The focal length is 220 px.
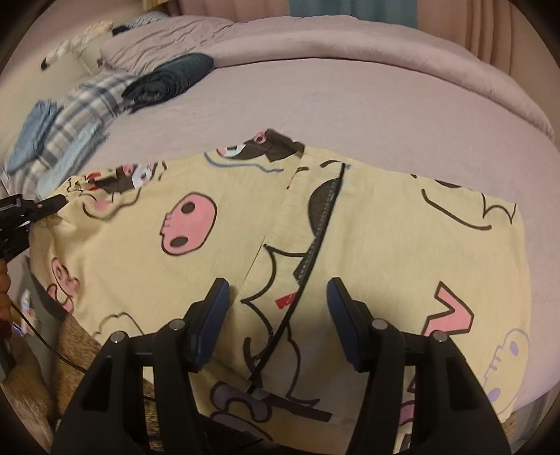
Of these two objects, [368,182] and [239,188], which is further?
[239,188]

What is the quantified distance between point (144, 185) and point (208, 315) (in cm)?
17.6

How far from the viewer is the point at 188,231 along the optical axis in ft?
0.494

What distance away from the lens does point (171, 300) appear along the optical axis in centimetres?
11.9

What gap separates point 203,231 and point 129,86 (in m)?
0.579

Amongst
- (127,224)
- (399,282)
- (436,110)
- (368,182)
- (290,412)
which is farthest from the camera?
(436,110)

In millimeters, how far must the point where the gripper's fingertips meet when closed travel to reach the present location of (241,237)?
43

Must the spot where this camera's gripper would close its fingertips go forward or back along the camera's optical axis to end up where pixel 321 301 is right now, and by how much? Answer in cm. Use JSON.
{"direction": "back", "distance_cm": 2.2}

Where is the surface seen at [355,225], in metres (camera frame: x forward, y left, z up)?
(0.128, -0.047, 0.003)

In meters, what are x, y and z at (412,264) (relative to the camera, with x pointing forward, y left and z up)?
(0.110, -0.079, -0.021)

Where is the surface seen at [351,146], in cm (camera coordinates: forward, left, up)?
(19.3, -7.0, 8.2)

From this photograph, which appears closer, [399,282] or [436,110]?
[399,282]

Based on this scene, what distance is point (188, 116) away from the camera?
1.011 feet

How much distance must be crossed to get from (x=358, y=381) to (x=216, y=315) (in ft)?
0.256

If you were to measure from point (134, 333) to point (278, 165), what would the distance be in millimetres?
168

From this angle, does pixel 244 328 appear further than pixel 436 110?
No

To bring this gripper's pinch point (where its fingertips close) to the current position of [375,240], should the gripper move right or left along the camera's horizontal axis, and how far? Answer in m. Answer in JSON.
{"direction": "right", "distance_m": 0.057}

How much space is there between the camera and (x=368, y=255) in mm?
118

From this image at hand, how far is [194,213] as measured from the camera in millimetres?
159

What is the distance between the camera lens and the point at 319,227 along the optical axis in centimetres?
12.8

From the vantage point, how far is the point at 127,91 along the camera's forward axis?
1.263 feet

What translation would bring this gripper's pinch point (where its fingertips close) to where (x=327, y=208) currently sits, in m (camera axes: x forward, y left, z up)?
(0.005, -0.029, 0.050)

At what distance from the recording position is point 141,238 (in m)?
0.154

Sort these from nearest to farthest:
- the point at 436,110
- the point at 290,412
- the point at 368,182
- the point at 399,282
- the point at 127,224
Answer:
the point at 290,412, the point at 399,282, the point at 368,182, the point at 127,224, the point at 436,110

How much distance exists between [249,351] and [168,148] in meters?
0.270

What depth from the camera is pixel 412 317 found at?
0.093m

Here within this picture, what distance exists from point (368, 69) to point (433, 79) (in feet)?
0.593
